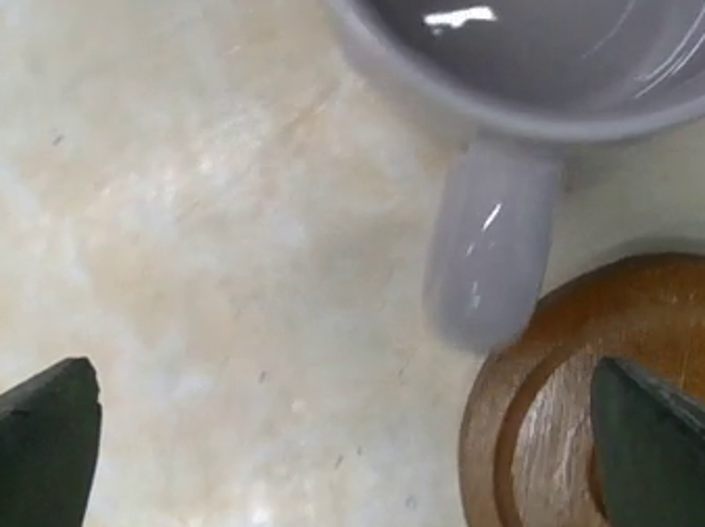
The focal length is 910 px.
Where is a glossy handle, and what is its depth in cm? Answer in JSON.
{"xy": [501, 192], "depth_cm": 14.4}
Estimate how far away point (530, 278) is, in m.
0.150
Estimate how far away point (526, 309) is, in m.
0.152
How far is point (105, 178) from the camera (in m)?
0.238
